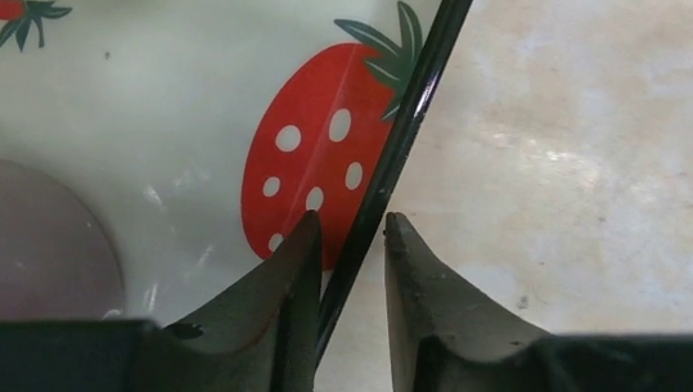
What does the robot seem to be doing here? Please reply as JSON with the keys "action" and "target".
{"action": "lining up to grip", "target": "black edge of the fruit-patterned surface"}
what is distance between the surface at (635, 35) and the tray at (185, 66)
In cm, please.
Approx. 12.2 centimetres
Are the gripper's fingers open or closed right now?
The gripper is open, with a gap between its two fingers.
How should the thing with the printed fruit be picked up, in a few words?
Grip its rim and keep it level
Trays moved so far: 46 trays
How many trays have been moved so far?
So far, 46 trays have been moved.
